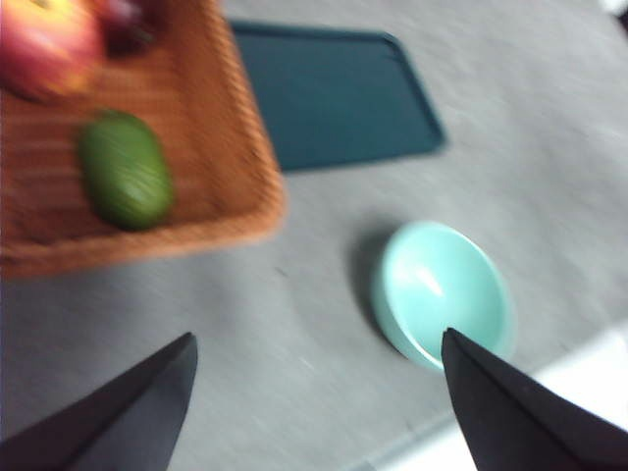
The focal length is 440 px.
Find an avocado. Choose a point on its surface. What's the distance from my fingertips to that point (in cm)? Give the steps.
Where the fingertips would meet: at (325, 343), depth ~ 12.3 cm
Avocado: at (126, 183), depth ~ 26.9 cm
Forward = object depth - fingertip depth = 26.9 - 12.3 = 14.6 cm
Right of the fingertips ~ -11.8 cm
Down from the fingertips ~ -6.1 cm
Straight-line distance = sqrt(forward**2 + right**2 + down**2) = sqrt(14.6**2 + (-11.8)**2 + (-6.1)**2) = 19.7 cm
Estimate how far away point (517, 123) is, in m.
0.585
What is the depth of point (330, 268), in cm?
37.8
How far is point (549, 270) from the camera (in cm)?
49.9
